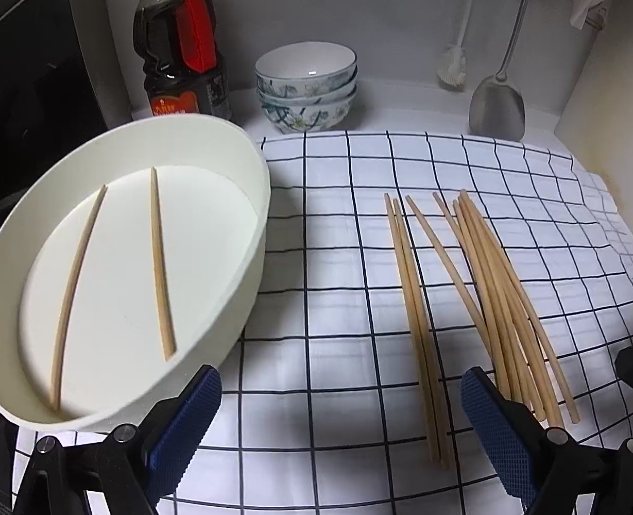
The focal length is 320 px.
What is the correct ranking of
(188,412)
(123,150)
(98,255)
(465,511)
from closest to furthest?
(188,412), (465,511), (98,255), (123,150)

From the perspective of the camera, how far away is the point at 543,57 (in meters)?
0.333

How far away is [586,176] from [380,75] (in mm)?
342

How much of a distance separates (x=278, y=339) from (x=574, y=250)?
323 millimetres

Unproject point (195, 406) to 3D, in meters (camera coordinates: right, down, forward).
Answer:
(-0.039, 0.046, 0.086)

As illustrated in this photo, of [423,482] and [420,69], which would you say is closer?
[423,482]

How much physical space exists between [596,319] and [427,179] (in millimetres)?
236

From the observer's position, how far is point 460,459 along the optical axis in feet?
0.530

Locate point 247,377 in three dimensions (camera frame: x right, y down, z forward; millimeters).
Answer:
(-48, 80, 200)

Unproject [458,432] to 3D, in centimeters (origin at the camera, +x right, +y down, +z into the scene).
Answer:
(9.4, 11.7, 17.4)

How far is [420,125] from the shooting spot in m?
0.404

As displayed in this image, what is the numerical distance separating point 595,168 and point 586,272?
25.6cm

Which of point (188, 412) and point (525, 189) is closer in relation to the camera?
point (188, 412)

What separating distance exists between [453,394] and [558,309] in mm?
143

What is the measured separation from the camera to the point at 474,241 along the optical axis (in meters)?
0.265

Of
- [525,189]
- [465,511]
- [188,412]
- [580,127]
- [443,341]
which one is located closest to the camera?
[188,412]

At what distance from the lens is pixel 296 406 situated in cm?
18.8

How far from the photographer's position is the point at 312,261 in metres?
0.258

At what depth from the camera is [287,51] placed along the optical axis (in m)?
0.334

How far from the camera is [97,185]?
28.7cm

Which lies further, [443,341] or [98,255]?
[98,255]

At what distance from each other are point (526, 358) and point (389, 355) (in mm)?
116

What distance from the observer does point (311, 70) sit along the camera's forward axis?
33.9 cm
